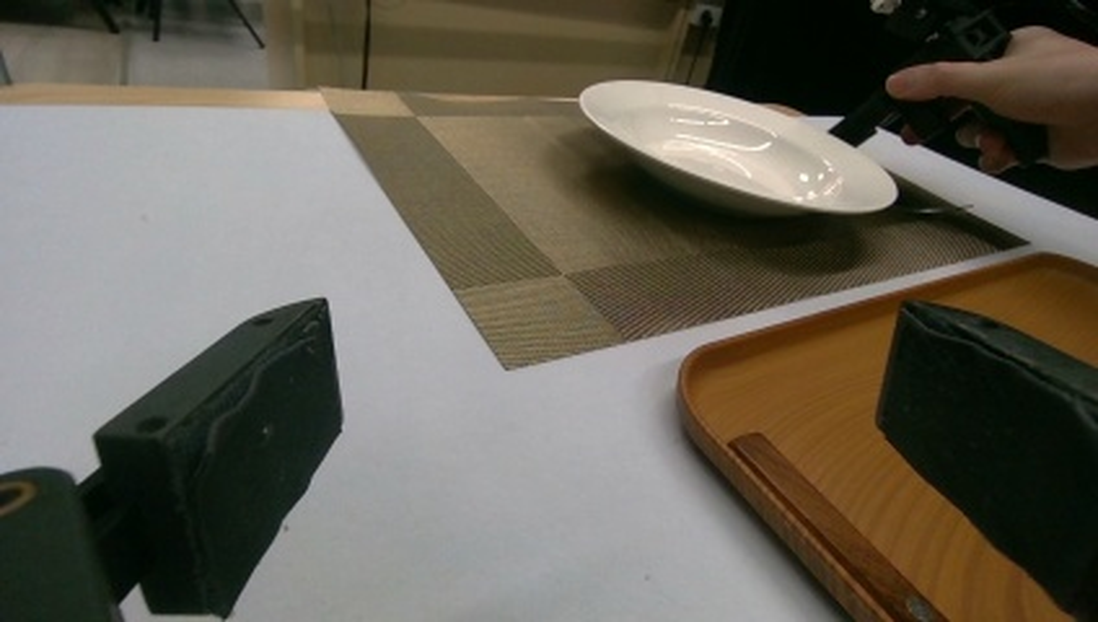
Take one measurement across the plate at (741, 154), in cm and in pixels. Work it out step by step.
Physical size ≈ 19.9 cm
Opposite edges: (580, 103), (890, 207)
Size in pixels = √((890 - 580)² + (207 - 103)²) = 327 px
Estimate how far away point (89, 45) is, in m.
2.257
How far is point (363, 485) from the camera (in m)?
0.156
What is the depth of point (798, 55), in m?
1.410
